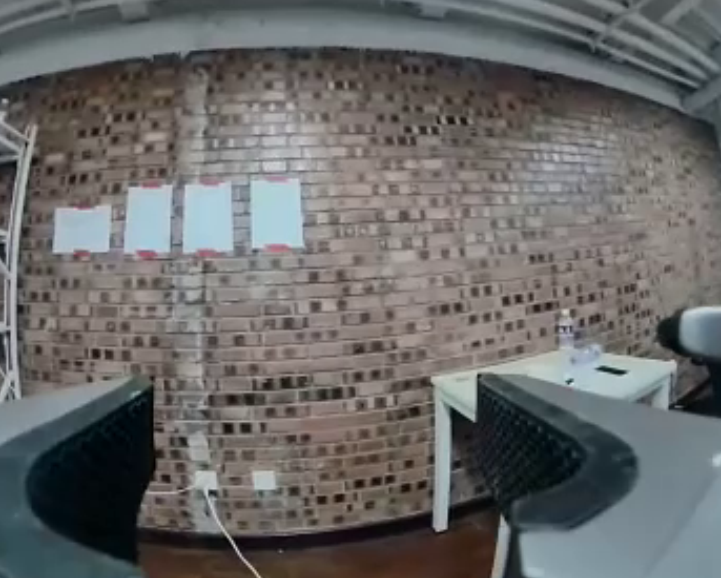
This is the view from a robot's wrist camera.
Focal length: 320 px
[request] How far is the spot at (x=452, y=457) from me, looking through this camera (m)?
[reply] The spot at (x=452, y=457) sits about 1.43 m away.
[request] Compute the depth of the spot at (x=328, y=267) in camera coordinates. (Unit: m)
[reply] Somewhere near 1.31 m.
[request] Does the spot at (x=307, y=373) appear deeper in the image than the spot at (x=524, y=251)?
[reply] No.
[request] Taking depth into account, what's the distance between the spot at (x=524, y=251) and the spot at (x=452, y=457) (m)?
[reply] Around 1.02 m.
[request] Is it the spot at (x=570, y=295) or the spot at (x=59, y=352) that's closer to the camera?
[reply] The spot at (x=59, y=352) is closer to the camera.
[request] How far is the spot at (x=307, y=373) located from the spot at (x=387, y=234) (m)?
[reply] Best guess: 0.67 m.
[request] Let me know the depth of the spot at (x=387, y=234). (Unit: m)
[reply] Approximately 1.37 m.
